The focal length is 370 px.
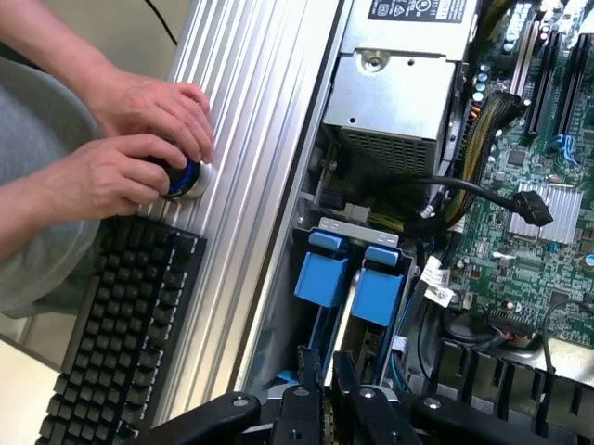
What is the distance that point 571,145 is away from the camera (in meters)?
0.290

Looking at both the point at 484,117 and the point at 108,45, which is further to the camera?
the point at 108,45

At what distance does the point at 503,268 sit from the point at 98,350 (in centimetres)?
41.4

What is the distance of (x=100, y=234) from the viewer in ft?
1.432

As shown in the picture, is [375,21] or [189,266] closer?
[375,21]

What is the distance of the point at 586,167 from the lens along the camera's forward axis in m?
0.290

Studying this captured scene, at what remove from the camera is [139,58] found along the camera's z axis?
1476mm

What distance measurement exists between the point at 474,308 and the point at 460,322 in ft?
0.054

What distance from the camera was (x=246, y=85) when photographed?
0.434 m

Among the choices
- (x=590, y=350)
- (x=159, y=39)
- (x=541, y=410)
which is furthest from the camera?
(x=159, y=39)

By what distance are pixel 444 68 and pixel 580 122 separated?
0.187m

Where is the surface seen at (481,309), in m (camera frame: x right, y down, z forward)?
(0.152, 0.068, 0.298)

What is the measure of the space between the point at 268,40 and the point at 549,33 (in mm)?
285

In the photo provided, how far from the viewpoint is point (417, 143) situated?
19.5 centimetres

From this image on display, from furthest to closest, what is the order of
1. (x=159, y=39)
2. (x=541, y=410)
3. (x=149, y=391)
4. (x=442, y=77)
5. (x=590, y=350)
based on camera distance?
(x=159, y=39)
(x=149, y=391)
(x=590, y=350)
(x=541, y=410)
(x=442, y=77)

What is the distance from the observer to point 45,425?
406mm

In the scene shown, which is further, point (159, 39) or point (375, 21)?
point (159, 39)

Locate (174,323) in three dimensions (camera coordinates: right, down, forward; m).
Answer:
(-0.130, 0.103, 0.389)

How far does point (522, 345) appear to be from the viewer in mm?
296

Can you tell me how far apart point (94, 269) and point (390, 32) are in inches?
17.06

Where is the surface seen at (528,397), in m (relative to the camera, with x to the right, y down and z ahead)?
(0.140, 0.103, 0.217)

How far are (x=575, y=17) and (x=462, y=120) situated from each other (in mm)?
122

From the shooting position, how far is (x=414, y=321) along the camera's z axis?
0.266 meters
